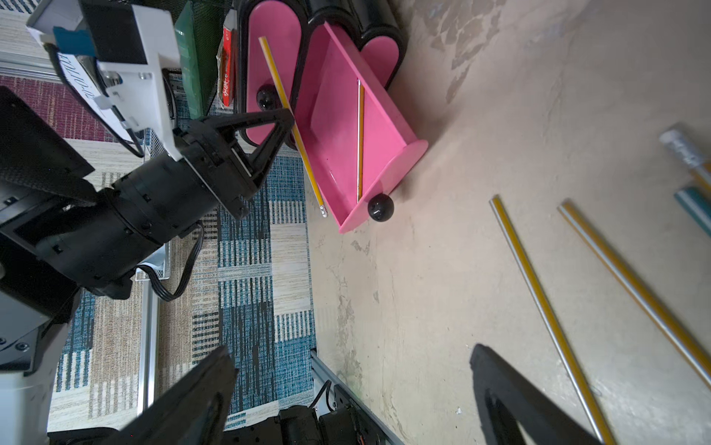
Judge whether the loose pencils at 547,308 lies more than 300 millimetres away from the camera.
no

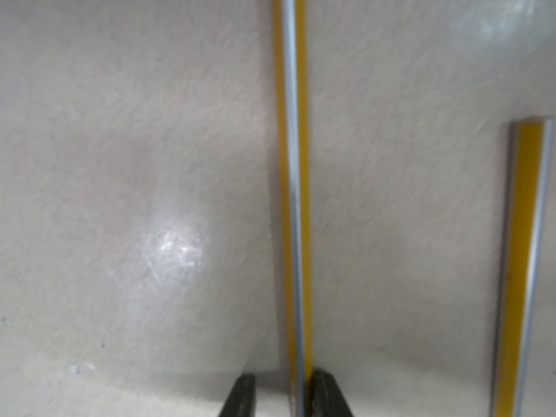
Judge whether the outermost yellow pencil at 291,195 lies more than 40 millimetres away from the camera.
yes

